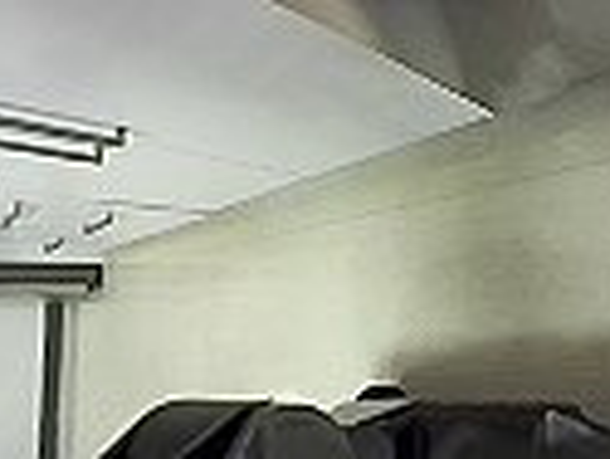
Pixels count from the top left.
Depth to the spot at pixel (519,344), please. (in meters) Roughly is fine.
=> Roughly 0.73 meters.
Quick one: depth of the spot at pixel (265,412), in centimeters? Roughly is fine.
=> About 21 centimeters from the camera.
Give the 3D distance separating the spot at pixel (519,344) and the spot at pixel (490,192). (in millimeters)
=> The distance is about 276 millimeters.
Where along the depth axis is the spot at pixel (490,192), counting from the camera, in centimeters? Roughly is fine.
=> Somewhere near 79 centimeters.
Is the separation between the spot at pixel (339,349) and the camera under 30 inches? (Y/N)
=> N
